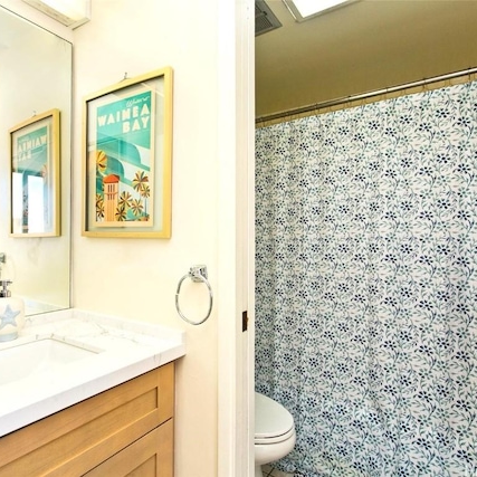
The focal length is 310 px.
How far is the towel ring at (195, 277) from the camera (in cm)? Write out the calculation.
Edge pixels: (194, 265), (194, 326)
Physical size: about 18.7 cm
Size in pixels = 326 - 265 = 61 px
Distance = focal length * physical size / size in pixels = 310 * 18.7 / 61 = 95.0 cm
